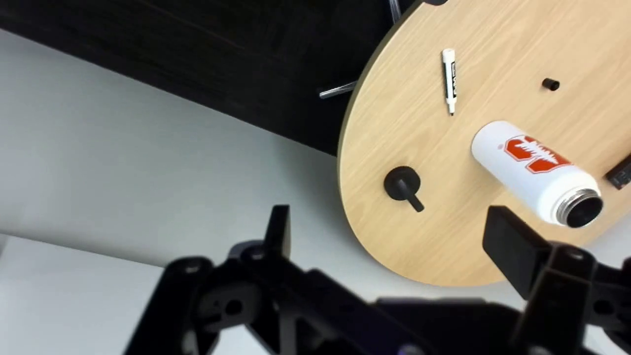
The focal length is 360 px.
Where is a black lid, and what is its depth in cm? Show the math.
Pixel: (402, 183)
Edge pixels: (386, 192), (419, 187)
Size in pixels = √((419 - 386)² + (192 - 187)²) = 33 px
Real size ≈ 6.3 cm
Distance from the camera = focal length × real size / size in pixels = 360 × 6.3 / 33 = 68.7 cm
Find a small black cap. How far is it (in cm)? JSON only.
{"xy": [550, 84], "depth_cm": 63.7}
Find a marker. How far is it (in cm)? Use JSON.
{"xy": [449, 81], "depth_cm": 60.6}
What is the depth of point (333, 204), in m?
1.052
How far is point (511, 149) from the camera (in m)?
0.604
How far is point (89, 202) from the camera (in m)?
0.623
